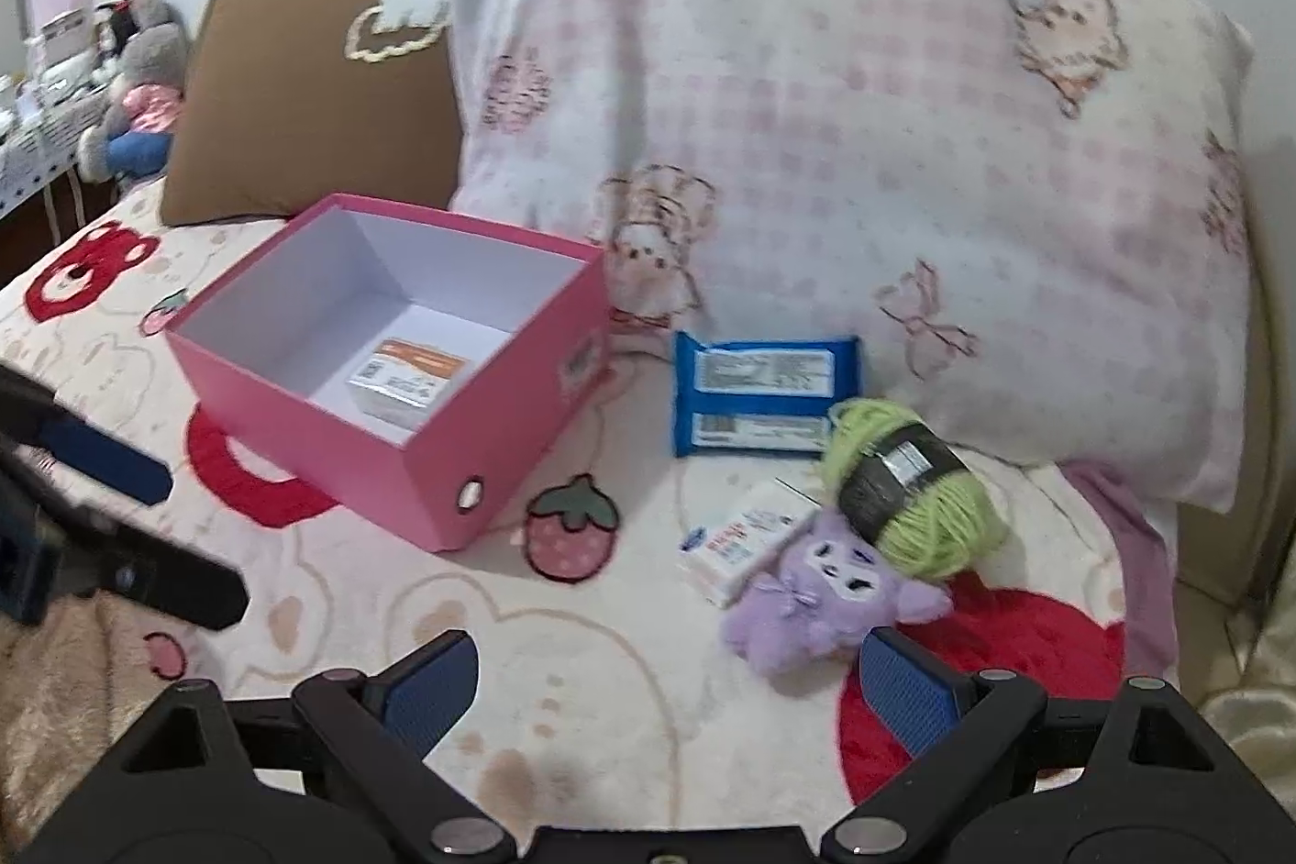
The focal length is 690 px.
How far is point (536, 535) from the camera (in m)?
0.424
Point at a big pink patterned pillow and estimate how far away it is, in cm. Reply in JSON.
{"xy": [964, 152], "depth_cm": 38.2}
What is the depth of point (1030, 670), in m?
0.345
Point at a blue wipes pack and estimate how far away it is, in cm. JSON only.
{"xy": [750, 397], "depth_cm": 45.2}
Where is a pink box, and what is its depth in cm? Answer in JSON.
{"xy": [271, 343], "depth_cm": 51.7}
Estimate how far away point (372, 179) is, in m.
0.632
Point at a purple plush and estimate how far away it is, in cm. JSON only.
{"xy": [832, 587], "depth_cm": 35.1}
